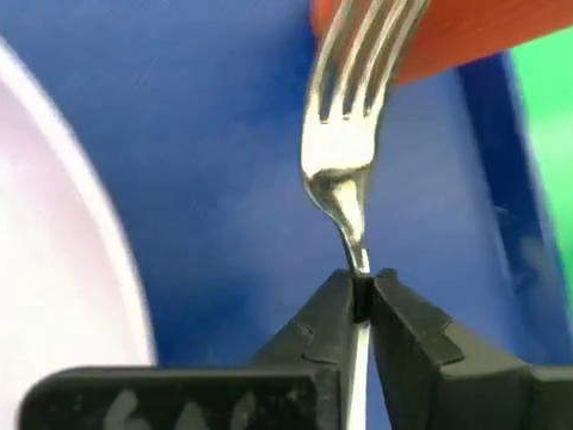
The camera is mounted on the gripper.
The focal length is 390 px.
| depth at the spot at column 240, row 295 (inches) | 5.4 |
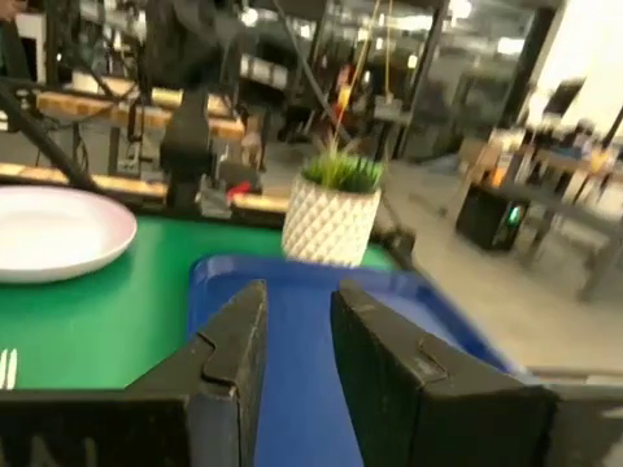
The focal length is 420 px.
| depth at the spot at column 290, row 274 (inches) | 22.3 |
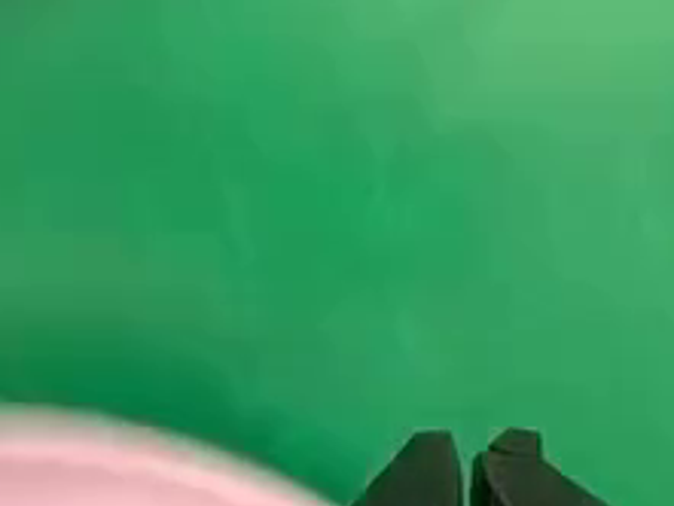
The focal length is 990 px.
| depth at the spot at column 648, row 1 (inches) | 8.6 |
